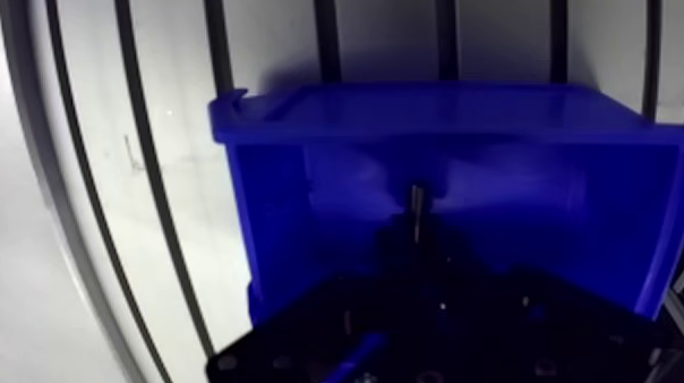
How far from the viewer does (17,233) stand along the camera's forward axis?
236 mm

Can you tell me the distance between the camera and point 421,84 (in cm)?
17.2

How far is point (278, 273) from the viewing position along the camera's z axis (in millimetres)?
198

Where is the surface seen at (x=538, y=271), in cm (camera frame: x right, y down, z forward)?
(6.4, 2.6, 12.9)

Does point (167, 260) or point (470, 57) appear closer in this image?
point (470, 57)

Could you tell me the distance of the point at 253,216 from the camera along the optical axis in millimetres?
179

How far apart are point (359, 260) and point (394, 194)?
4.1 centimetres

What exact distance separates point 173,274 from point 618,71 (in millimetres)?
261

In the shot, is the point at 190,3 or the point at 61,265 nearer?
the point at 190,3

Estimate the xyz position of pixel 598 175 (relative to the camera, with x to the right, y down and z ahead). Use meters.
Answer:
(0.115, -0.007, 0.170)

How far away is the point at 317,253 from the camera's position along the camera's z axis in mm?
217

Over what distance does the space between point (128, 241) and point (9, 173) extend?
0.09 metres

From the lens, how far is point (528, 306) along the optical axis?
4.75 inches

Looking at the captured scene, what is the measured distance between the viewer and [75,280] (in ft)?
0.81

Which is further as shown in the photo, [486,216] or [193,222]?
[193,222]

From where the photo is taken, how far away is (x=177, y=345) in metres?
0.27

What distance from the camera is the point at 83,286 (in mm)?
249

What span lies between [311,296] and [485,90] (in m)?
0.10

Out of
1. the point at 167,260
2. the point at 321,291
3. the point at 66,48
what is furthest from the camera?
the point at 167,260

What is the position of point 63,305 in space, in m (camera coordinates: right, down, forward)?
(-0.200, 0.082, 0.258)

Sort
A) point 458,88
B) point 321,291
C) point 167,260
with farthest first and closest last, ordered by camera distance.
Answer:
point 167,260 > point 458,88 > point 321,291

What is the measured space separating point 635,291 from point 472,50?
0.386 feet
